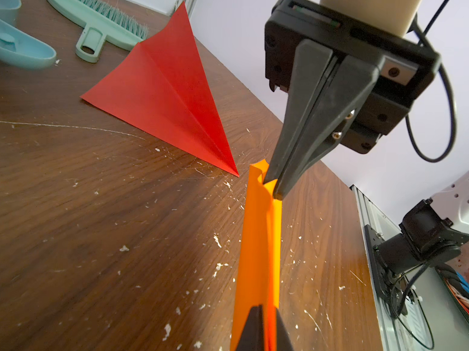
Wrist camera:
approach-axis distance from the jaw tips to the red paper at (155,91): 26 cm
lateral and vertical fingertip move to the red paper at (155,91): 15 cm left / 8 cm up
the brush at (107,24) offset left or right of the fingertips: 23 cm left
